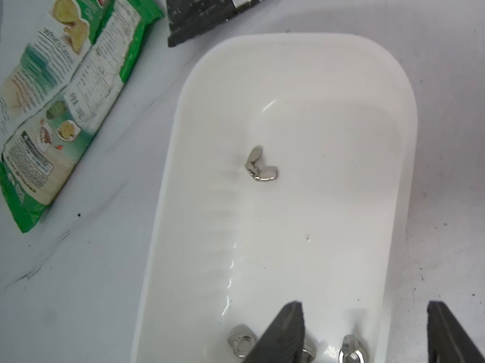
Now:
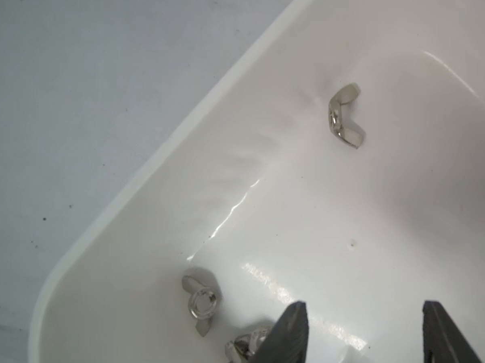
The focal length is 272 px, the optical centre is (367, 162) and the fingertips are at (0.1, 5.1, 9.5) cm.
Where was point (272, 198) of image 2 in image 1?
[249, 245]
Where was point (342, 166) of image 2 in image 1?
[276, 195]
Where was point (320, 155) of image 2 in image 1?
[260, 199]
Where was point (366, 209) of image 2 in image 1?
[305, 209]
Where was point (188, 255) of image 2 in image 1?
[219, 318]
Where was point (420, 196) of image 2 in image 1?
[330, 175]
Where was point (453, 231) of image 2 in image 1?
[362, 180]
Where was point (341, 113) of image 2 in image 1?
[256, 166]
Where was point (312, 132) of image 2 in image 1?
[249, 189]
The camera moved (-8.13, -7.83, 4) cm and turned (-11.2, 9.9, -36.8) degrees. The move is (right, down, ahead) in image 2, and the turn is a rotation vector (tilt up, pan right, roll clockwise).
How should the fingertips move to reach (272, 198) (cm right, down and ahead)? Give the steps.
Same point in image 1: (249, 245)
Lens distortion: small
With the camera's turn undone = (249, 245) rotated by (11.2, -9.9, 36.8) degrees = (180, 89)
Shift in y = 89 - 198 = -109 px
Pixels from centre = 89 - 162 = -73 px
Depth = (focal length * move down - pixels from centre * move ahead) / shift = (272 * (-7.83) - (-73) * 4) / (-109) = (-2129.76 - (-292)) / (-109) = -1837.76 / (-109) = 16.9 cm
Right of the camera ≈ -5.9 cm
Down from the camera ≈ 2.0 cm
Offset = (right, down, depth) - fingertips = (-5.9, 2.0, 16.9) - (0.1, 5.1, 9.5) = (-6.0, -3.1, 7.4) cm
Is that point where the fingertips would close? no
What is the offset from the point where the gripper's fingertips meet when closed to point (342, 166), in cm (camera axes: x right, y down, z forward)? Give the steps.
Same point in image 1: (276, 195)
Lens distortion: small
With the camera's turn undone = (276, 195) rotated by (11.2, -9.9, 36.8) degrees = (236, 63)
Shift in x = 236 - 342 = -106 px
Pixels from centre = 236 - 367 = -131 px
Depth = (focal length * move right - pixels from centre * move ahead) / shift = (272 * (-8.13) - (-131) * 4) / (-106) = (-2211.36 - (-524)) / (-106) = -1687.36 / (-106) = 15.9 cm
Right of the camera = (x - centre x) * depth / focal length = (342 - 367) * 15.9 / 272 = -1.5 cm
Down from the camera = (y - centre y) * depth / focal length = (166 - 162) * 15.9 / 272 = 0.2 cm
Offset = (right, down, depth) - fingertips = (-1.5, 0.2, 15.9) - (0.1, 5.1, 9.5) = (-1.6, -4.9, 6.4) cm
Is that point where the fingertips would close? no
